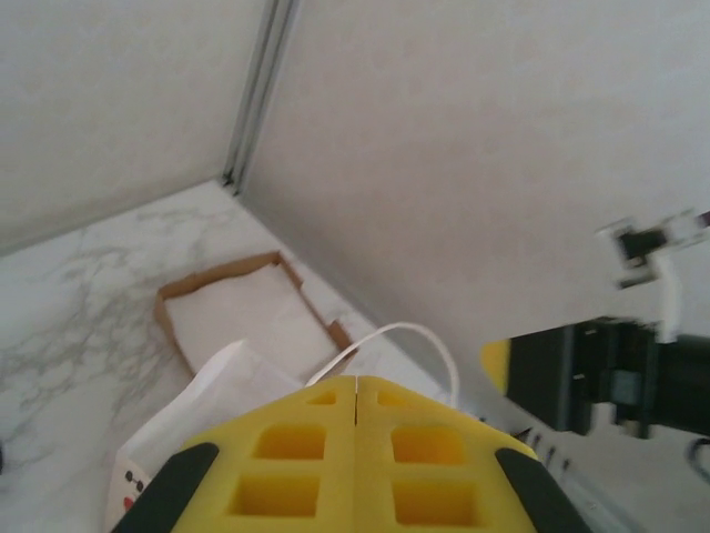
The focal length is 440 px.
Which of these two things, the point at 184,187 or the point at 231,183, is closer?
the point at 184,187

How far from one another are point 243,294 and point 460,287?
342 mm

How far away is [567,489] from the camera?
27.05 inches

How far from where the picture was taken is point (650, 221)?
512mm

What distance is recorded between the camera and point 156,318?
1.888 feet

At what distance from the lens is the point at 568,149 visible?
20.87 inches

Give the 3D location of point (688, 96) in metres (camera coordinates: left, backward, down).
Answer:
(-0.347, -0.446, -0.175)

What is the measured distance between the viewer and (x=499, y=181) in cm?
59.5

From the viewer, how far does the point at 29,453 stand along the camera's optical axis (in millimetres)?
442

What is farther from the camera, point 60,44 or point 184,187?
point 184,187

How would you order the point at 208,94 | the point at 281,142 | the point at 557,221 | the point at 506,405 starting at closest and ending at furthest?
the point at 557,221, the point at 208,94, the point at 506,405, the point at 281,142

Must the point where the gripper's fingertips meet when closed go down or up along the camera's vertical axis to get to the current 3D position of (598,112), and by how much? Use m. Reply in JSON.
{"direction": "up", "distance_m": 0.205}

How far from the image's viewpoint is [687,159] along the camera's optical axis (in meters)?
0.468

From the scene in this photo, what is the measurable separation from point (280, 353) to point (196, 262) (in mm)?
205

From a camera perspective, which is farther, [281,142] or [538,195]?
[281,142]

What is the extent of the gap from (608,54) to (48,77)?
2.017ft

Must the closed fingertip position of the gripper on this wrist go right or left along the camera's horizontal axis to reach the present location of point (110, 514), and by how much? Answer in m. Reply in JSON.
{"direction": "left", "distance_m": 0.183}

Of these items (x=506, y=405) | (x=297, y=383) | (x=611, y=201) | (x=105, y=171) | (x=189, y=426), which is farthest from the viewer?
(x=506, y=405)

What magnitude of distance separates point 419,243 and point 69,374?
0.514m

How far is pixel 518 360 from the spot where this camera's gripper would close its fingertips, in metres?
0.190

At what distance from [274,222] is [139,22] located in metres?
0.407

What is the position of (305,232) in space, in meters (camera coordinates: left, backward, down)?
(0.093, -0.850, -0.062)

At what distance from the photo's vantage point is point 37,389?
482 millimetres

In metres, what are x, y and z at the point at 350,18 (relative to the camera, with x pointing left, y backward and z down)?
(0.005, -0.616, -0.351)

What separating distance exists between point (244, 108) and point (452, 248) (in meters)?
0.436

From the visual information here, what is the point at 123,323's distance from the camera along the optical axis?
57.0 centimetres

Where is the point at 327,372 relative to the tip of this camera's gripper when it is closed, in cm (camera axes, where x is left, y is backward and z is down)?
(3.8, -52.9, 12.5)
